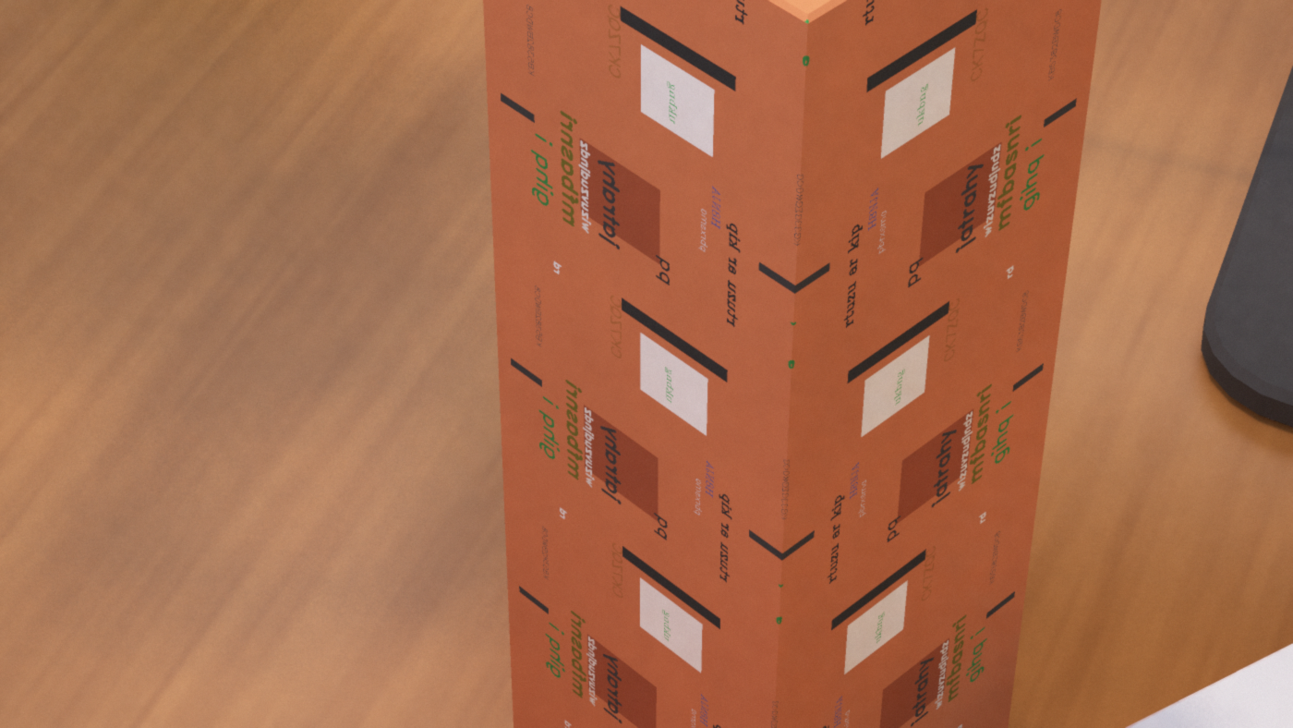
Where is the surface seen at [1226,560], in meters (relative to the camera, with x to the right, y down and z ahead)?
(0.122, 0.041, 0.638)

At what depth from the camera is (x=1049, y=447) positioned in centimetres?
66.3

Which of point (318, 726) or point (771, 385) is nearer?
point (771, 385)

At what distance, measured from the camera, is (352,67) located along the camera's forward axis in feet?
2.502

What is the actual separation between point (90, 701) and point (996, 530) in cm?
19.1

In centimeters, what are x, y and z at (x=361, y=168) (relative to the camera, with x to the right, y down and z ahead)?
(-6.9, -4.7, 73.3)

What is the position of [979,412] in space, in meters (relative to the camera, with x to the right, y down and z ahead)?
(0.057, 0.008, 0.514)

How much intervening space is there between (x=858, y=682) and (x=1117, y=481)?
0.464 feet

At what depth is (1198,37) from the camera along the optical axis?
2.536ft

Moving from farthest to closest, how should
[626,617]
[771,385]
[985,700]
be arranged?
[985,700]
[626,617]
[771,385]

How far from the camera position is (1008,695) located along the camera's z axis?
22.97 inches

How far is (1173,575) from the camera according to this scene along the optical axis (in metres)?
0.634

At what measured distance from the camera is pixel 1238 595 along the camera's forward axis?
0.630m

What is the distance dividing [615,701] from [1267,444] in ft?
0.602

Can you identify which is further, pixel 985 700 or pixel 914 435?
pixel 985 700

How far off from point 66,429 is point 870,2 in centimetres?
29.6

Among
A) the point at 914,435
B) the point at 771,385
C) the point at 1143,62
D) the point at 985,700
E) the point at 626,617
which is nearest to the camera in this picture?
the point at 771,385

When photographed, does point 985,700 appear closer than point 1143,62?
Yes

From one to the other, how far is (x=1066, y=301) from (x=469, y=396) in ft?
0.460

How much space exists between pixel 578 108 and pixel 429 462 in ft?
0.663

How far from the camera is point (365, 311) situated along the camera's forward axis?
695 millimetres

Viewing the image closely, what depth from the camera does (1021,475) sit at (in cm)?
53.9

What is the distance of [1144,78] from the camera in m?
0.760
